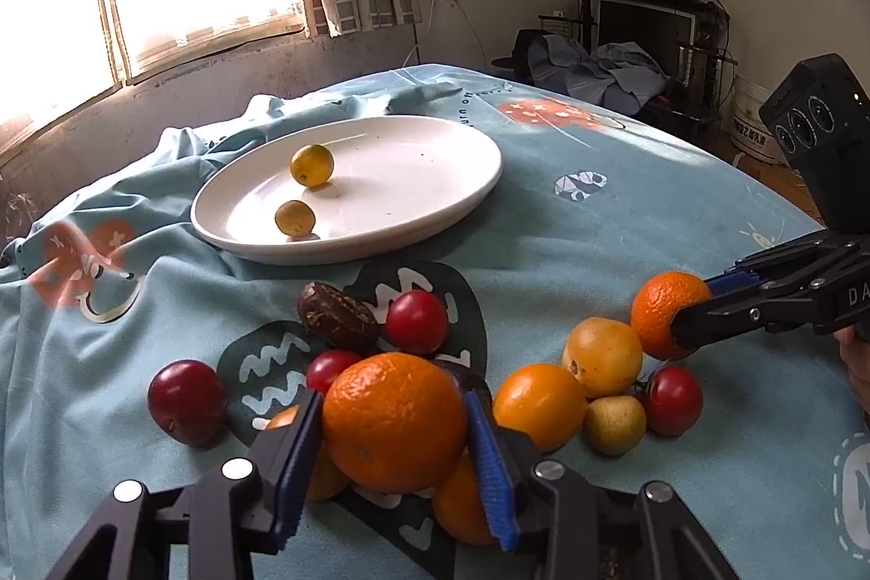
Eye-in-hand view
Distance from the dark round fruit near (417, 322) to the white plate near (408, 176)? About 7.4 inches.
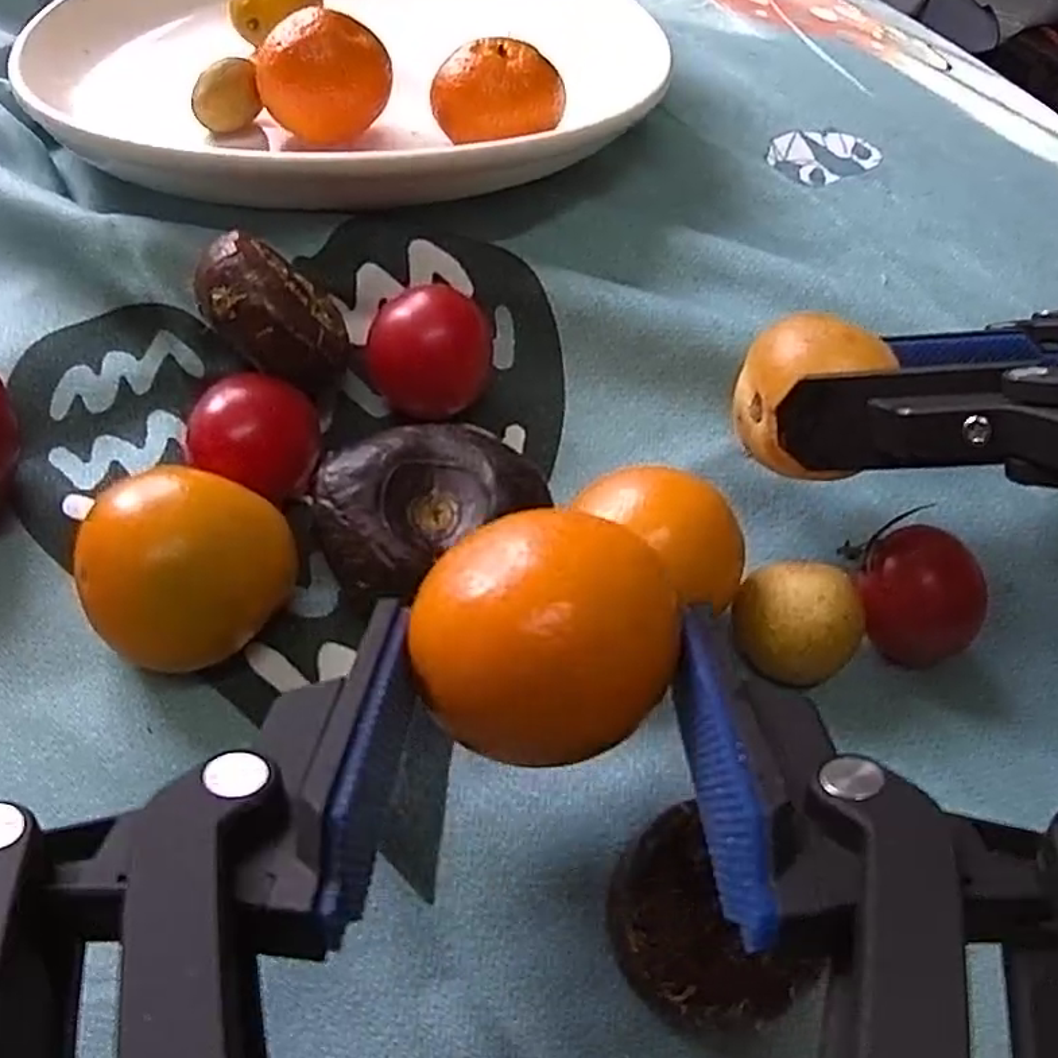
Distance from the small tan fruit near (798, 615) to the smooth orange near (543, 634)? About 2.9 inches.
